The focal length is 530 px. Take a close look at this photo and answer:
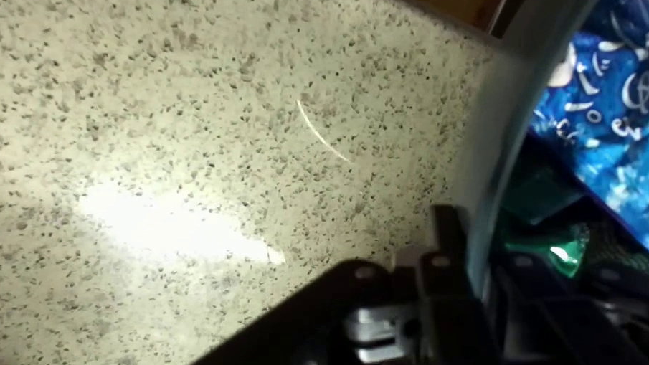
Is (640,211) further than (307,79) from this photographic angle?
No

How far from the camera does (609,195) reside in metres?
0.194

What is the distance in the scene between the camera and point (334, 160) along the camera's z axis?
0.332m

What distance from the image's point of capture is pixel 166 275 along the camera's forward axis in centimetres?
33.8

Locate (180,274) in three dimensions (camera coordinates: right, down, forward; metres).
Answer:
(-0.091, 0.058, 0.340)

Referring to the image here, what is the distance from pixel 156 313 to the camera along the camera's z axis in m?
0.347

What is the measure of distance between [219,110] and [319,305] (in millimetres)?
215

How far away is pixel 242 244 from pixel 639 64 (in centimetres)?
24.4

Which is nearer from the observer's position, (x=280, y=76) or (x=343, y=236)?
(x=280, y=76)

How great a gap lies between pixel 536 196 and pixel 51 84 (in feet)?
0.799

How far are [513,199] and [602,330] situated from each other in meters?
0.113

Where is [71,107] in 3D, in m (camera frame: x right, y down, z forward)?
(-0.133, -0.040, 0.289)

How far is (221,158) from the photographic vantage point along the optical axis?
31.7 centimetres

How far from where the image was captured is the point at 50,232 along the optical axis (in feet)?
1.024

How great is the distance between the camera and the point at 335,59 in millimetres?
308

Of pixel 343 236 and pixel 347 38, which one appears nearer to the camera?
pixel 347 38

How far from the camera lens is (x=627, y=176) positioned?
0.192 meters

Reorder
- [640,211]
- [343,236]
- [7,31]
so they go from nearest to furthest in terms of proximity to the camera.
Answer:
[640,211] < [7,31] < [343,236]

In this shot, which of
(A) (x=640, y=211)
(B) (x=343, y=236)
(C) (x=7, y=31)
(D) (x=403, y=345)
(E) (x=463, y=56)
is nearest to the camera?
(D) (x=403, y=345)

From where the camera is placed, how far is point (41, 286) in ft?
1.061

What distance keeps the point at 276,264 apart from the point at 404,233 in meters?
0.091

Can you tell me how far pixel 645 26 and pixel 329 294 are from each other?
0.509 feet

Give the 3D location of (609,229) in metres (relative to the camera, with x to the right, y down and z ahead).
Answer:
(0.115, 0.019, 0.203)
